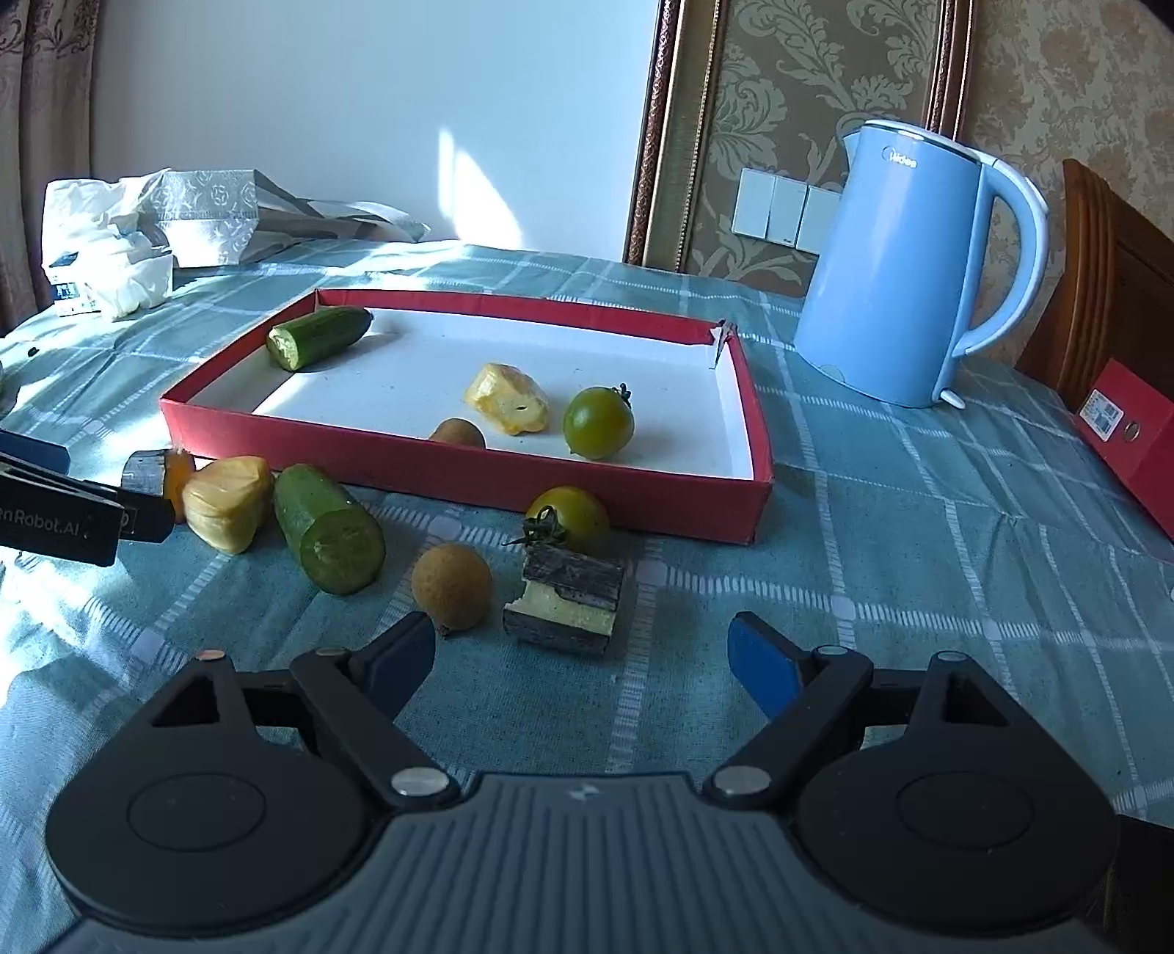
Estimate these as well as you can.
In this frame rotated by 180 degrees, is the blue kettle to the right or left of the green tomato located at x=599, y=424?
left
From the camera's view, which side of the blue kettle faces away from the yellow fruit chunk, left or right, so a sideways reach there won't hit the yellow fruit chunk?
right
